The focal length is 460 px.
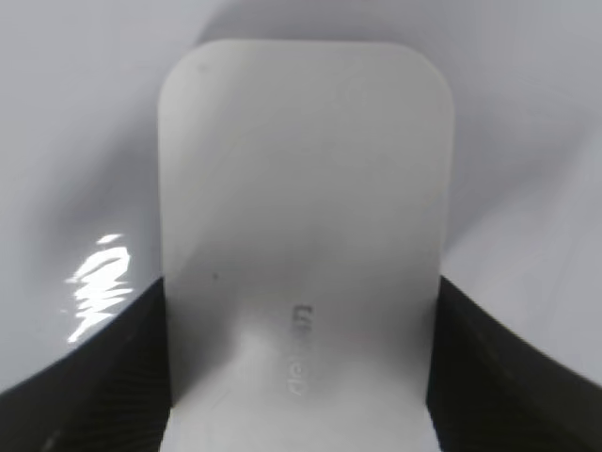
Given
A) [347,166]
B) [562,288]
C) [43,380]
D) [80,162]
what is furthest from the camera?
[562,288]

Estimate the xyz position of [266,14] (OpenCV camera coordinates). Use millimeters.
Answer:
(-9, -50, 120)

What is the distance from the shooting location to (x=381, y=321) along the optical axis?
102 mm

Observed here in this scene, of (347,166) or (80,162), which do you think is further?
(80,162)

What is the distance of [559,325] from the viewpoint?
0.524ft

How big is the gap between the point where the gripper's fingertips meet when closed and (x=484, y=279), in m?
0.067

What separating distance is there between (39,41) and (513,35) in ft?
0.410

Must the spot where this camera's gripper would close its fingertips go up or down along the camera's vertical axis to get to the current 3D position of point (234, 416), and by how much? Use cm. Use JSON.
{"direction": "down", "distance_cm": 2.2}

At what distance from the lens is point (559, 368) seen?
7.9 cm

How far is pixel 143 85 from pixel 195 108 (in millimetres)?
37

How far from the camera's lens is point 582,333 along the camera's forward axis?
162 mm

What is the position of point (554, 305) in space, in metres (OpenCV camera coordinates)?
(0.085, 0.033, 0.157)

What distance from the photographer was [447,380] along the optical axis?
9.9 cm

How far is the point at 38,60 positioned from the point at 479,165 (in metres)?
0.124

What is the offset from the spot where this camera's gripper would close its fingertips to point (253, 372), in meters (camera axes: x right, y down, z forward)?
(-0.010, 0.011, -0.018)

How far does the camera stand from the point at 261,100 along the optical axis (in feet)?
0.303

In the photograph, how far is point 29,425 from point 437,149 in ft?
0.270

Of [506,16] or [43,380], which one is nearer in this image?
[43,380]

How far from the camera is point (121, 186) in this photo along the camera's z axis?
12.7 centimetres

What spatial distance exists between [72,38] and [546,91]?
0.427ft

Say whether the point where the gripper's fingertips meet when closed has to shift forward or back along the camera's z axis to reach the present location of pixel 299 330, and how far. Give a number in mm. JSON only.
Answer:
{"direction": "back", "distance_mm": 20}

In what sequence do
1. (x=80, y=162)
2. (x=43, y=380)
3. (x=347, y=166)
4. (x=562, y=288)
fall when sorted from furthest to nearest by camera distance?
(x=562, y=288)
(x=80, y=162)
(x=347, y=166)
(x=43, y=380)

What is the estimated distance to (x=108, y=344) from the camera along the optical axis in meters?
0.084

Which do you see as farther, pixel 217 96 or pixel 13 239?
pixel 13 239

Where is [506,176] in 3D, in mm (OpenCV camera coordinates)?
(62, -10, 142)

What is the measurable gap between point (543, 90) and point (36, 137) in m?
0.141

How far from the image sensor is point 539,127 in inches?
5.45
